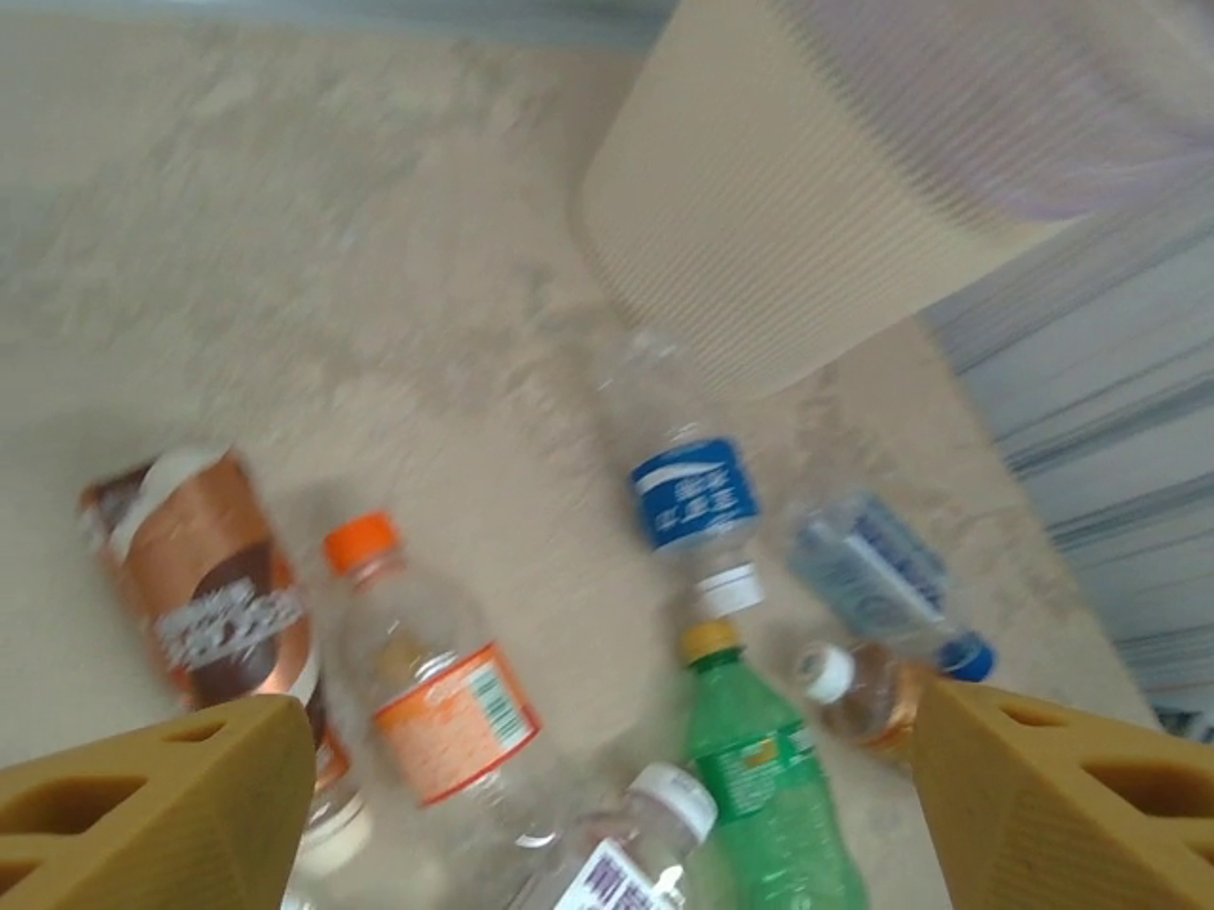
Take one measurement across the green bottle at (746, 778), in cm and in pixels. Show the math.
True size ≈ 5.2 cm
Edges: (710, 791), (814, 755)
Apparent size = √((814 − 710)² + (791 − 755)²) = 110 px
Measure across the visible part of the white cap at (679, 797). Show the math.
True size ≈ 3.8 cm
Edges: (643, 770), (713, 823)
Apparent size = √((713 − 643)² + (823 − 770)²) = 88 px
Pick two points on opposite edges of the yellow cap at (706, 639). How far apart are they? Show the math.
True size ≈ 3.0 cm
Edges: (683, 647), (737, 629)
Apparent size = √((737 − 683)² + (647 − 629)²) = 57 px
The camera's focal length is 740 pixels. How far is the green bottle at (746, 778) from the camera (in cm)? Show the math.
Distance from the camera = focal length × true size ÷ apparent size = 740 × 5.2 ÷ 110 = 35.0 cm
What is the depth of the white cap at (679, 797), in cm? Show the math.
Distance from the camera = focal length × true size ÷ apparent size = 740 × 3.8 ÷ 88 = 32.0 cm
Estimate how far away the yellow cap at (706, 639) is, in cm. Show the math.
Distance from the camera = focal length × true size ÷ apparent size = 740 × 3.0 ÷ 57 = 38.9 cm
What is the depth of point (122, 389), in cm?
32.3
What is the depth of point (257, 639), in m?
0.259
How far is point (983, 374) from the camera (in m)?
0.704
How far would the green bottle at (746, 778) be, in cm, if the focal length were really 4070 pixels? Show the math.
Distance from the camera = focal length × true size ÷ apparent size = 4070 × 5.2 ÷ 110 = 192.4 cm
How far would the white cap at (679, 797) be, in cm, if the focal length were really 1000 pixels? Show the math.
Distance from the camera = focal length × true size ÷ apparent size = 1000 × 3.8 ÷ 88 = 43.2 cm
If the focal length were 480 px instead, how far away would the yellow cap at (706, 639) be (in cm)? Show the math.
Distance from the camera = focal length × true size ÷ apparent size = 480 × 3.0 ÷ 57 = 25.3 cm
